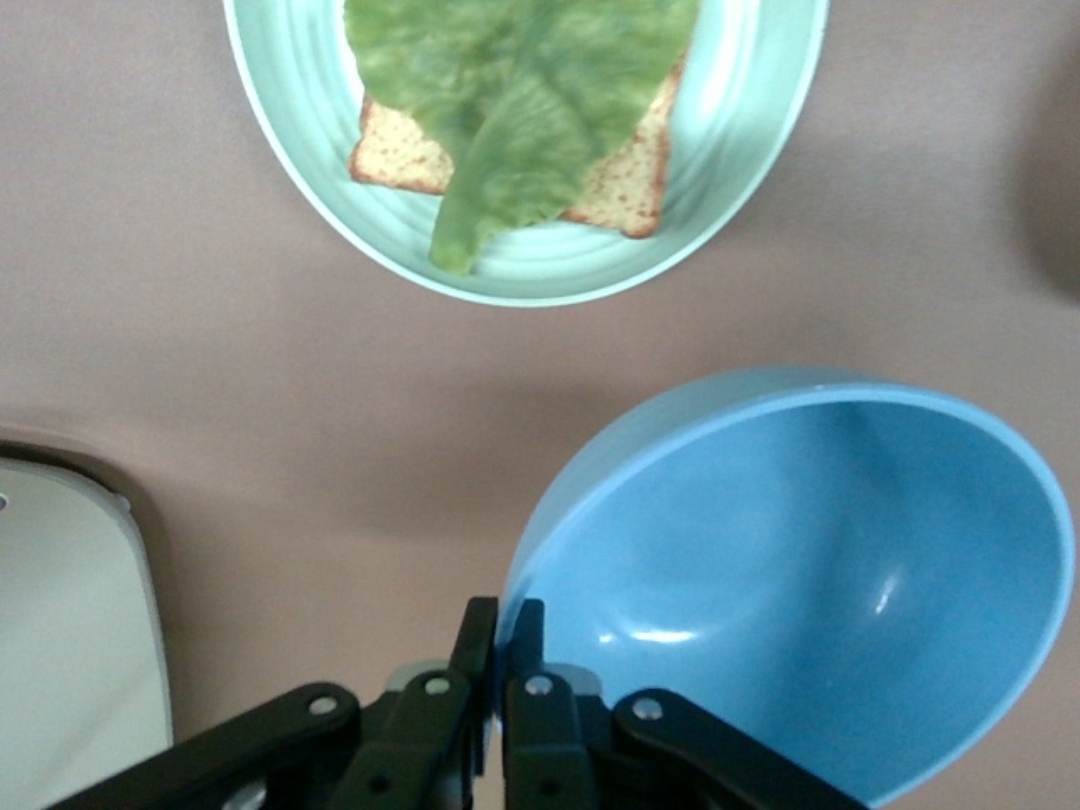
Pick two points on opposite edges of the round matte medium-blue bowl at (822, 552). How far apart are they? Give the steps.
Physical size ≈ 12.0 cm
Edge pixels: (566, 467), (1047, 653)
Size in the image = √((1047 - 566)² + (653 - 467)²) = 516 px
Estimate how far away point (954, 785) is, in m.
0.403
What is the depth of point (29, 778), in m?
0.244
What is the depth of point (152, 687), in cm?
32.7
